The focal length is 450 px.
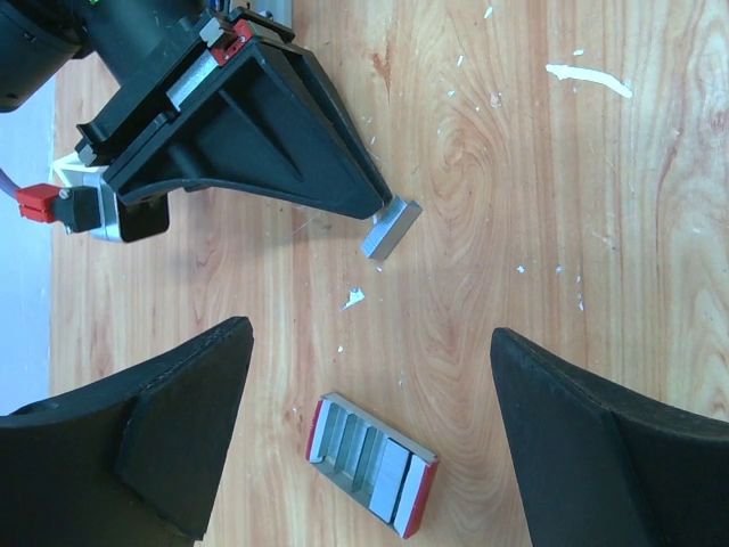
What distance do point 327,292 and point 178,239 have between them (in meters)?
0.166

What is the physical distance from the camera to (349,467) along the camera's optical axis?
8.43 inches

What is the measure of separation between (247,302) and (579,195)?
0.665 ft

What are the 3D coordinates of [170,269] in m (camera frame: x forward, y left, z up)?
(0.348, 0.158, 0.006)

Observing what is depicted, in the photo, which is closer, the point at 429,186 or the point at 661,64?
the point at 661,64

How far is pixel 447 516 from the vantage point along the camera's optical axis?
190mm

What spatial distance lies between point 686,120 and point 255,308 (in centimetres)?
23.2

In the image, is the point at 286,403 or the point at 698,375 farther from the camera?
the point at 286,403

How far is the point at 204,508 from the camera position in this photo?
0.112 meters

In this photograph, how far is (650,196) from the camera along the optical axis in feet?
0.481

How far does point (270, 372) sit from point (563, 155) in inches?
7.71

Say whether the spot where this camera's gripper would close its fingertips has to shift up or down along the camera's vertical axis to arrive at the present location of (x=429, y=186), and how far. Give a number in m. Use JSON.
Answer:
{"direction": "up", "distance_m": 0.060}

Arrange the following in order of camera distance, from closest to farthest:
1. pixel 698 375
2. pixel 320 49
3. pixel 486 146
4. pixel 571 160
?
pixel 698 375 < pixel 571 160 < pixel 486 146 < pixel 320 49

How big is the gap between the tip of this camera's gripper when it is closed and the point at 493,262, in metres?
0.065

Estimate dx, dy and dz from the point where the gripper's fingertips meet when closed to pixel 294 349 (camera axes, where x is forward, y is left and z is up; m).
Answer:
(0.105, 0.043, -0.022)

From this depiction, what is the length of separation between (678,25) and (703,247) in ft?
0.240

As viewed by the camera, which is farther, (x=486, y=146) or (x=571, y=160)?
(x=486, y=146)

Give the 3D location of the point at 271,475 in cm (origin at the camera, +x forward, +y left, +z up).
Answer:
(26.3, 5.9, -11.8)

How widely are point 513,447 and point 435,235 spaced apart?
101mm

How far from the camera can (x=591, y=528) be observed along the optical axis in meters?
0.079

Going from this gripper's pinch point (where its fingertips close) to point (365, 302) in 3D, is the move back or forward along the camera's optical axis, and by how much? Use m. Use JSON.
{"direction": "forward", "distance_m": 0.073}

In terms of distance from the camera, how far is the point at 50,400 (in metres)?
0.080

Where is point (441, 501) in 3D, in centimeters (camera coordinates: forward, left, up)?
(19.2, -3.0, -9.7)

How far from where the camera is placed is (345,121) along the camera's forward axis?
21.0 cm

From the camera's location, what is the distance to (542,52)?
6.73 inches

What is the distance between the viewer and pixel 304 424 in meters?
0.247

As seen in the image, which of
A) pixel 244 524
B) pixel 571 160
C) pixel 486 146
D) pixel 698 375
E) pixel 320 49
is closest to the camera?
pixel 698 375
